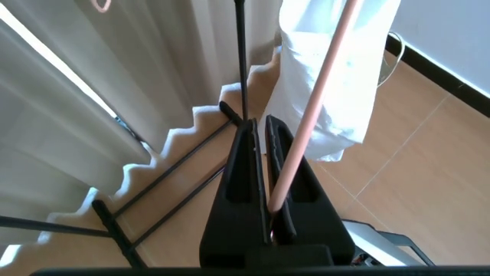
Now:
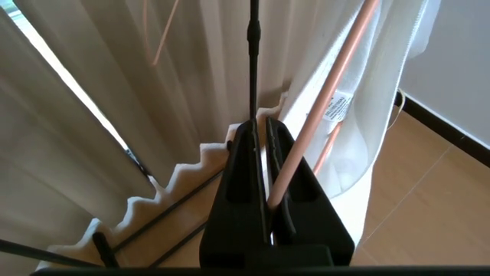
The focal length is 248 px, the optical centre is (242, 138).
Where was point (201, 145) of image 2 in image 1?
[194, 108]
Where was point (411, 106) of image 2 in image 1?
[410, 55]
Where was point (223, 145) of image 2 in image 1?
[216, 107]
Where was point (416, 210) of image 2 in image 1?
[409, 161]
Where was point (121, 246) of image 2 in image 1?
[121, 211]
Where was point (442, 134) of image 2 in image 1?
[440, 83]
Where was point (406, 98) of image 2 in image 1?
[406, 47]
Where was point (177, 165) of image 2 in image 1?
[170, 130]
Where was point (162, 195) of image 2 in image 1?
[157, 160]
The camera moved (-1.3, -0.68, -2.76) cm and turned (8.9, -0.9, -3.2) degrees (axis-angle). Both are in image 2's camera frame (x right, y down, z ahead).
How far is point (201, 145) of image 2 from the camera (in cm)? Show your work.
Same point in image 1: (194, 108)
Lens distortion: small
Corrected for the turn = (194, 108) rotated by (-8.9, 0.9, 3.2) degrees = (199, 144)
Disparity in x = 199 − 201 = -2 px, too small to triangulate
Depth ≈ 129.1 cm
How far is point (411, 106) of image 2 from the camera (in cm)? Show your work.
Same point in image 1: (410, 55)
Lens distortion: small
Corrected for the turn = (410, 55) rotated by (-8.9, 0.9, 3.2) degrees = (413, 105)
Disparity in x = 413 − 411 = 2 px, too small to triangulate
Depth ≈ 136.7 cm
